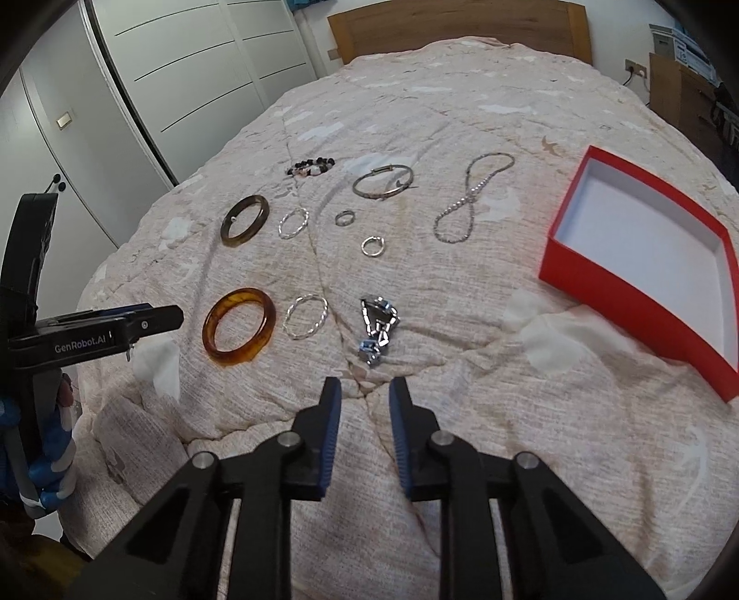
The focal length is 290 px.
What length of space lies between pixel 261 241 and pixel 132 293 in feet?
0.854

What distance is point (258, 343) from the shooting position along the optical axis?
0.215 metres

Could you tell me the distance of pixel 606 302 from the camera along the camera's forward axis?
130 millimetres

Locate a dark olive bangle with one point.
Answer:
[245,220]

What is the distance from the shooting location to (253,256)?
0.926 feet

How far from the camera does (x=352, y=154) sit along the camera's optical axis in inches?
14.11

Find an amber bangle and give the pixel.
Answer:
(239,327)

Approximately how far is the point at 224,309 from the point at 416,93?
670 millimetres

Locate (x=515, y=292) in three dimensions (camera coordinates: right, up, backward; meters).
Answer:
(0.098, 0.012, -0.168)

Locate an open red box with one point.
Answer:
(647, 273)

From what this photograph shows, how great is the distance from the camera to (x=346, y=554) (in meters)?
0.107

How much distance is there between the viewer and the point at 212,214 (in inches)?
14.45

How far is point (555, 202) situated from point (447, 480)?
257 millimetres

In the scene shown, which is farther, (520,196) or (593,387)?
(520,196)

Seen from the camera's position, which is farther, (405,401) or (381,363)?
(381,363)

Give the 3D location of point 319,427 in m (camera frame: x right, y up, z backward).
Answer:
(-0.015, -0.037, -0.085)

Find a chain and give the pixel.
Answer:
[470,198]

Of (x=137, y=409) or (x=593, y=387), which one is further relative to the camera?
(x=137, y=409)

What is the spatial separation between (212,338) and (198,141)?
1215 mm

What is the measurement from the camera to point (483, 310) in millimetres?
168

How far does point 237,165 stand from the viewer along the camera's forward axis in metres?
0.494
